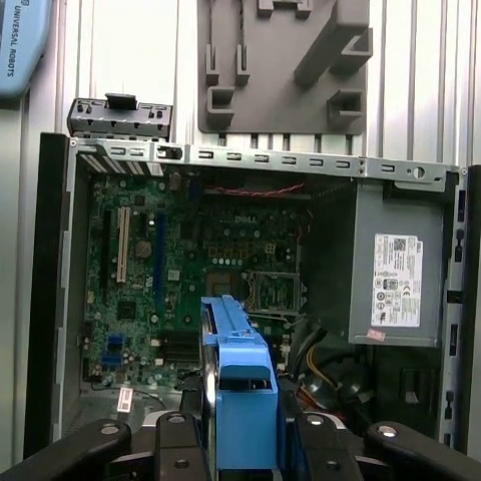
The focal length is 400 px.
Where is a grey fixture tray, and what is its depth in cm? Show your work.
Position in the image: (283, 70)
Edge pixels: (198, 67), (364, 67)
Apparent size = 364 - 198 = 166 px
Actual size ≈ 19.8 cm
Depth = focal length × actual size / apparent size = 400 × 19.8 / 166 = 47.7 cm
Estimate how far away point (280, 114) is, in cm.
48.2
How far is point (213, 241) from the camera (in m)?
0.464
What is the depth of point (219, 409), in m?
0.131
